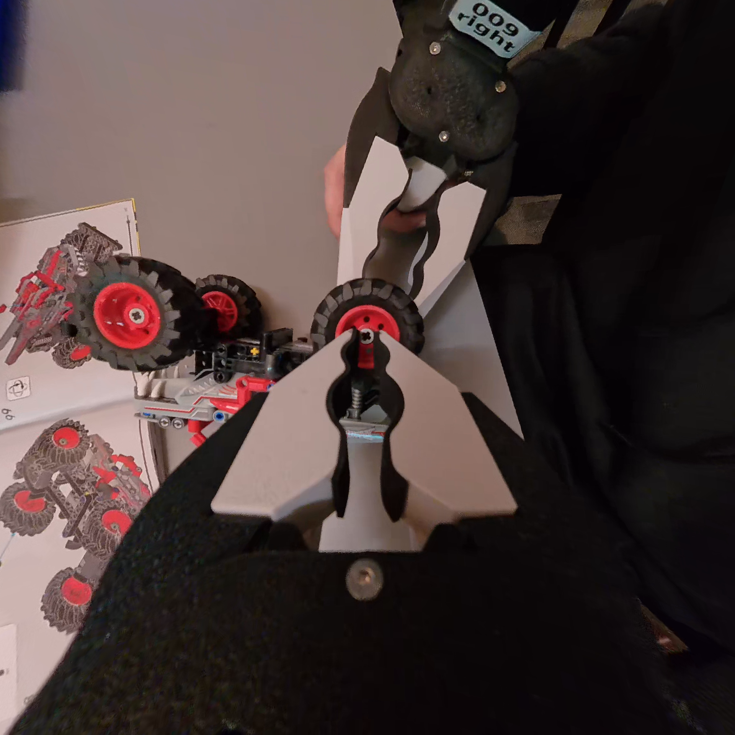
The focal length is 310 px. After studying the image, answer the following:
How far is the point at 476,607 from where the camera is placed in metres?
0.047

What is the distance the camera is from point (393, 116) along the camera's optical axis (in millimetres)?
166

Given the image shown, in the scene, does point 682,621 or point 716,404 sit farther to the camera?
point 682,621

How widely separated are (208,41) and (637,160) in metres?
0.433

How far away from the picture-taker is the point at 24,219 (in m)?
0.279

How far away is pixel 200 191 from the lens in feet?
0.954

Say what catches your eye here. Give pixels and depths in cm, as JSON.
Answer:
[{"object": "wheel", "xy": [368, 314], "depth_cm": 14.7}, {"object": "instruction booklet", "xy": [67, 350], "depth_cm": 24.0}, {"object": "lego truck", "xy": [222, 358], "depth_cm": 17.9}, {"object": "grey table", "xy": [222, 131], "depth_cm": 30.7}]

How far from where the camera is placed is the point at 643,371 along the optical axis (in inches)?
7.93

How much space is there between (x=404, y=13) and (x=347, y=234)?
176.3 centimetres

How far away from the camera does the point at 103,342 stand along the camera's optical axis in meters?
0.147

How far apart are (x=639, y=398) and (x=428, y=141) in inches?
8.22

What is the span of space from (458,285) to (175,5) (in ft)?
1.473

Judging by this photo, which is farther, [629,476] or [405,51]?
[629,476]

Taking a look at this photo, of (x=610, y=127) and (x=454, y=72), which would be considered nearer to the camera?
(x=454, y=72)

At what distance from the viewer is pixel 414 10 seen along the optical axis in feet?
4.255

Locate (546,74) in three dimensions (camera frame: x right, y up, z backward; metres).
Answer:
(0.146, 0.239, -0.252)

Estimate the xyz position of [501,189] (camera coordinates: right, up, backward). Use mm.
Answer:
(78, 104, -180)

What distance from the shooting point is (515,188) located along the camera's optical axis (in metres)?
0.333
